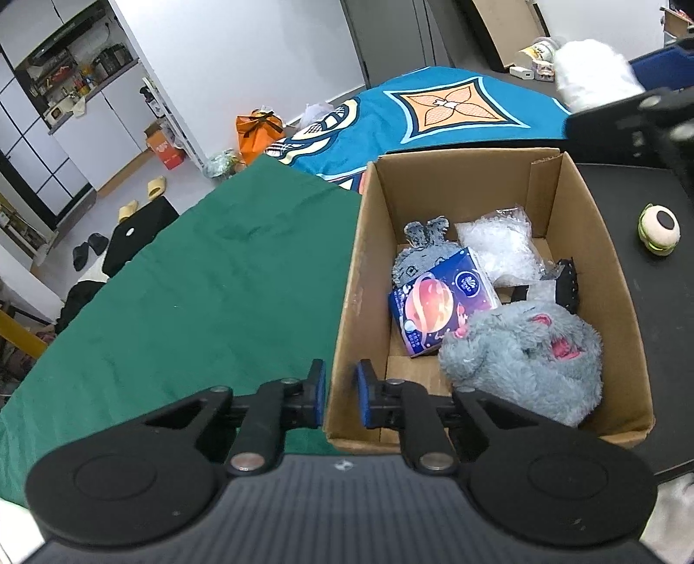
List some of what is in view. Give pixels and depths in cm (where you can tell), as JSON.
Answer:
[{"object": "green cloth", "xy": [182, 304], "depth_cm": 35.2}, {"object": "grey fluffy plush toy", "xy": [527, 349], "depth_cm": 14.1}, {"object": "small round burger-shaped toy", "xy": [658, 228]}, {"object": "clear plastic bag", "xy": [499, 247]}, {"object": "cardboard wall", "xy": [347, 330], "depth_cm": 15.2}, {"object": "blue tissue pack", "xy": [443, 304], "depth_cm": 20.4}]

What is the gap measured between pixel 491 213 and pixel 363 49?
152.7 centimetres

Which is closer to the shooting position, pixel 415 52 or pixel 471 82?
pixel 471 82

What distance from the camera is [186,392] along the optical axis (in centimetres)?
28.2

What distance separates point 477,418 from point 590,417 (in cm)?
13.9

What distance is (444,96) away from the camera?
0.440 m

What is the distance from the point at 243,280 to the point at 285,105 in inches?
50.20

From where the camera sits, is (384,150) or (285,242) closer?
(285,242)

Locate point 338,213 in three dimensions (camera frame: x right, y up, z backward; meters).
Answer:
(-0.003, 0.086, -0.355)

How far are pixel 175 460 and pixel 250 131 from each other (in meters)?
1.308

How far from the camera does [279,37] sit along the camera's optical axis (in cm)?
106.5

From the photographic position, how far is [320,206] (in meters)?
0.372

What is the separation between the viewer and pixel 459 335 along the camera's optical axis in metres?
0.166

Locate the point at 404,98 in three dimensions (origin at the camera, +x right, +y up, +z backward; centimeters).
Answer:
(10.6, 32.2, -46.7)

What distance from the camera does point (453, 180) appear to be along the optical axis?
0.224 metres

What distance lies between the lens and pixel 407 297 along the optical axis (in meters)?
0.222

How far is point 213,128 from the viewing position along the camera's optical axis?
46.42 inches

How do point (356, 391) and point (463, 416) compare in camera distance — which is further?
point (356, 391)
